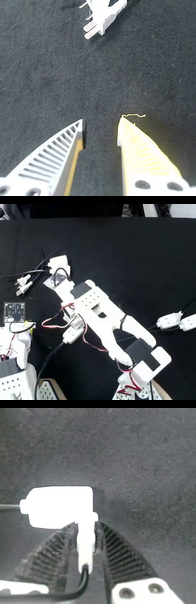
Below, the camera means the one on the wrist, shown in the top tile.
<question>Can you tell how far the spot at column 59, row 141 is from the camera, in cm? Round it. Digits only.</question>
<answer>10</answer>
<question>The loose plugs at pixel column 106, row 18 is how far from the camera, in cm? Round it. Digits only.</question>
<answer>17</answer>
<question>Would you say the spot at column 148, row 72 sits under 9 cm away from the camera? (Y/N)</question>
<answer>N</answer>
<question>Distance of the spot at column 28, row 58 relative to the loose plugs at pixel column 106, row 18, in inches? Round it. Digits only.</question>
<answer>4</answer>
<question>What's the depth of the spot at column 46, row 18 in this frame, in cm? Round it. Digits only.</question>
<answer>20</answer>
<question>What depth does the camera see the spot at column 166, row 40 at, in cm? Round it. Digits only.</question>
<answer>17</answer>
